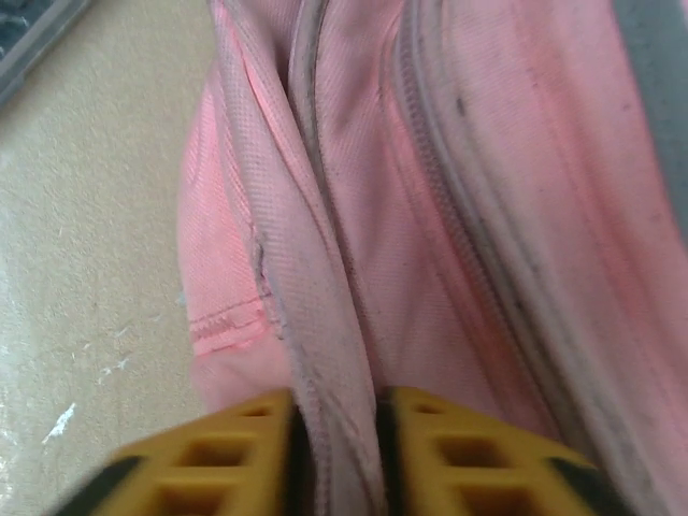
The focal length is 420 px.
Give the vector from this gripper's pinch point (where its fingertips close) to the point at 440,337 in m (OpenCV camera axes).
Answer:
(0.024, -0.014, 0.011)

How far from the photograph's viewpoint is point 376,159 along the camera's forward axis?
0.107 meters

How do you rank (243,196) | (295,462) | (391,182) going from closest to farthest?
(295,462) → (243,196) → (391,182)

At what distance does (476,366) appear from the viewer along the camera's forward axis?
10.5cm

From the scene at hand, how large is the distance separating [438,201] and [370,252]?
0.076 feet

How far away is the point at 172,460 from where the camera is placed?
63 millimetres

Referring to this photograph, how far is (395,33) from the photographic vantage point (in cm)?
10.9

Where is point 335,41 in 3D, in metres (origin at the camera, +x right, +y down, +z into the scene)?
(-0.001, -0.051, 0.101)

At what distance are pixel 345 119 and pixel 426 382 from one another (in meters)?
0.066

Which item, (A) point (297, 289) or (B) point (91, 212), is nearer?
(A) point (297, 289)

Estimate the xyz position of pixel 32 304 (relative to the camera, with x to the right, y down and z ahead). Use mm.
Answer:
(-78, 12, 106)

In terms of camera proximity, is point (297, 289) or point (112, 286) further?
point (112, 286)

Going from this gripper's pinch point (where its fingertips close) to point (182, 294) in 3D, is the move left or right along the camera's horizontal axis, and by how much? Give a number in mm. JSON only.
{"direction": "left", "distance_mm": 44}

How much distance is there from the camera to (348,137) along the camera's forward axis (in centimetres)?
10.1

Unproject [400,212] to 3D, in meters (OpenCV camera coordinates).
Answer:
(0.015, -0.011, 0.108)

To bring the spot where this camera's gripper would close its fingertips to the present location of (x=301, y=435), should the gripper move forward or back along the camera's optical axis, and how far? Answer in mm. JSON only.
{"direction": "back", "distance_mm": 20}

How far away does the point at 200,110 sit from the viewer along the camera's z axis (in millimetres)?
111

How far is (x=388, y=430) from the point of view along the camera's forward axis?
7.5 centimetres

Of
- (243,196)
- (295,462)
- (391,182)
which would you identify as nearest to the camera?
(295,462)

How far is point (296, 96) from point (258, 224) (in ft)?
0.118

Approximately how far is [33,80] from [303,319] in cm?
9.5

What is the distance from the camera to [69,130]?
0.353 ft

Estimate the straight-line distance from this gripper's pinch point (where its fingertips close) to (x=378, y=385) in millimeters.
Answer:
9

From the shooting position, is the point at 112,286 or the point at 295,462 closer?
the point at 295,462

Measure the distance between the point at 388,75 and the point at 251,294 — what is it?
2.55 inches

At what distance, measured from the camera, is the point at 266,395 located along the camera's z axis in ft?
0.281

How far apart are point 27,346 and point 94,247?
0.096ft
